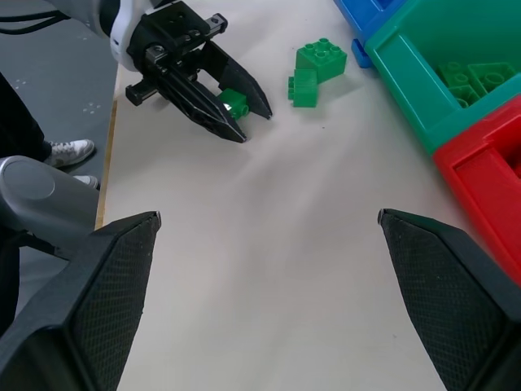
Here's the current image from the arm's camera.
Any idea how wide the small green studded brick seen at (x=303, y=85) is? about 2.4 centimetres
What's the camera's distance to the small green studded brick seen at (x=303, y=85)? about 26.9 centimetres
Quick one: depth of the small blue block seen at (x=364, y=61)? about 29.4 centimetres
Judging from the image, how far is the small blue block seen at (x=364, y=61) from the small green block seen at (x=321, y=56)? about 4.8 centimetres
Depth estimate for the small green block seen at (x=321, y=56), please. about 27.4 centimetres
